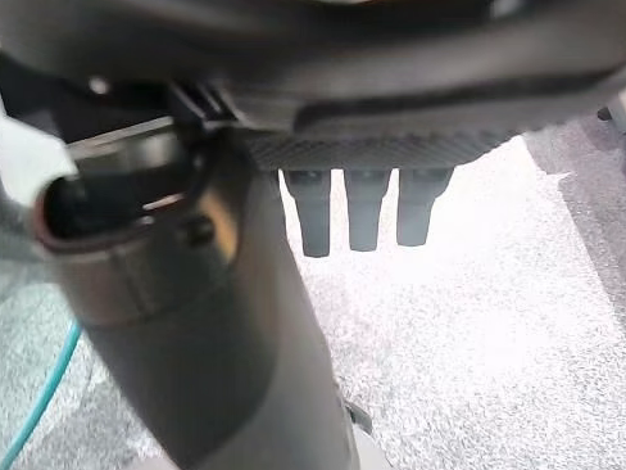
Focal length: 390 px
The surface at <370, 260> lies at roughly 621 mm from the camera.
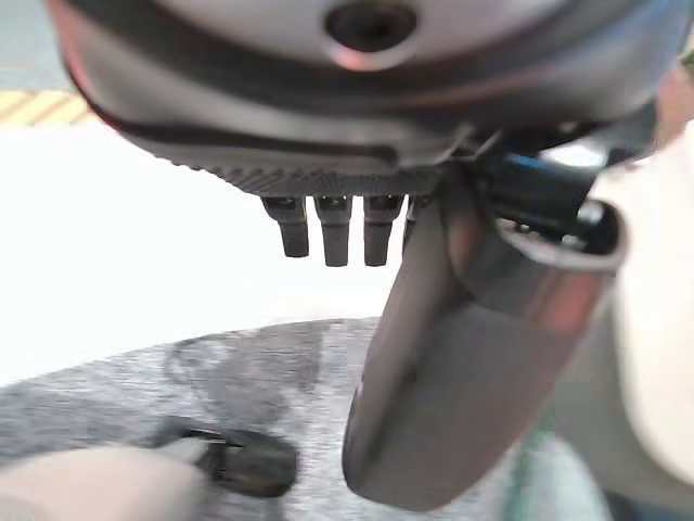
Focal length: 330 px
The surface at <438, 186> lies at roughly 65 mm from the camera.
